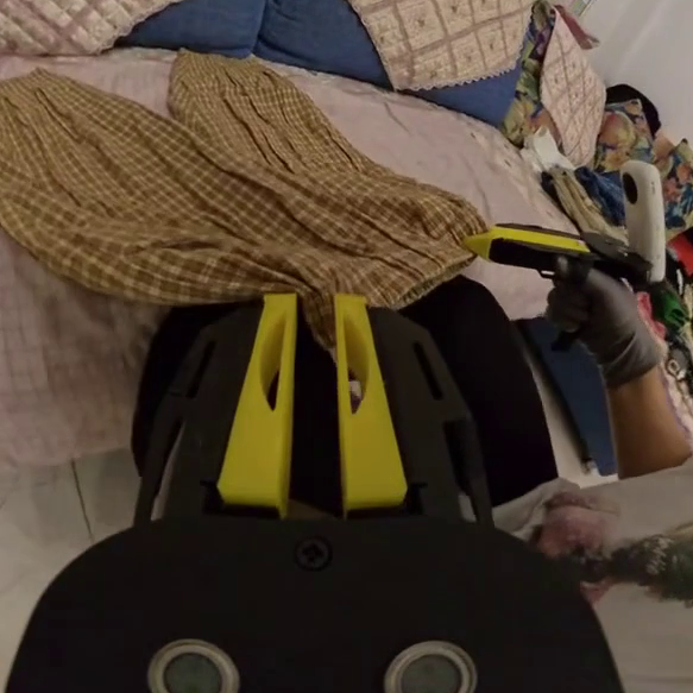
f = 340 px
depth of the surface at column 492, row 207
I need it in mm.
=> Roughly 891 millimeters.
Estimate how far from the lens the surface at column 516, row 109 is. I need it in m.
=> Roughly 1.379 meters.
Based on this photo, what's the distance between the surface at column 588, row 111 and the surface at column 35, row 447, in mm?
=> Roughly 2991 millimeters.
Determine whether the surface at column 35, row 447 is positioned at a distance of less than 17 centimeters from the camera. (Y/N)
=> N.
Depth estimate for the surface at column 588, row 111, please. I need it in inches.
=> Roughly 62.3 inches.
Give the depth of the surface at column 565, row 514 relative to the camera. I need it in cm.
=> Roughly 38.7 centimeters.
